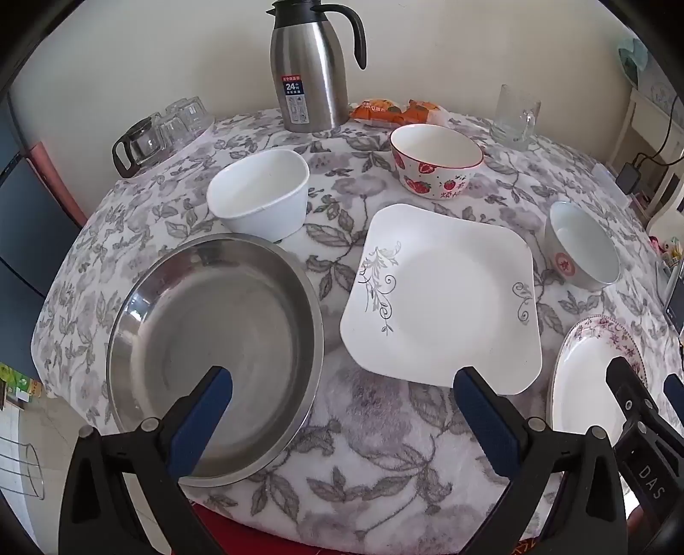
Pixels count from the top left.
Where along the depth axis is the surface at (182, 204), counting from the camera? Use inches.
12.8 inches

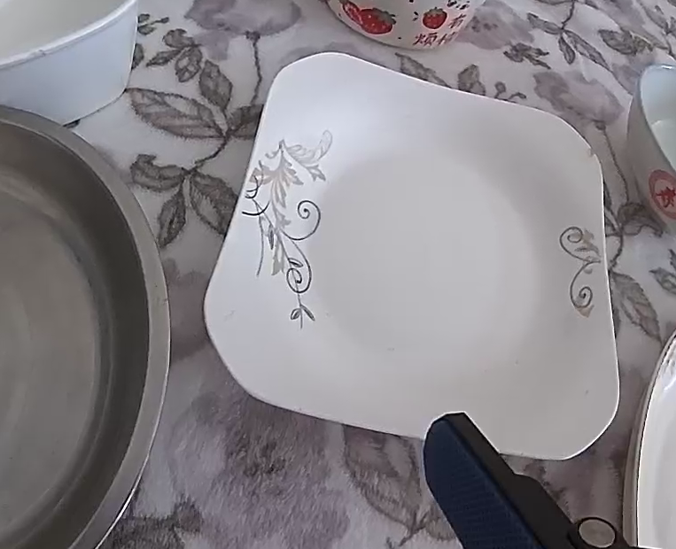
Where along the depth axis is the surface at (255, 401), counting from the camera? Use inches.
7.9 inches

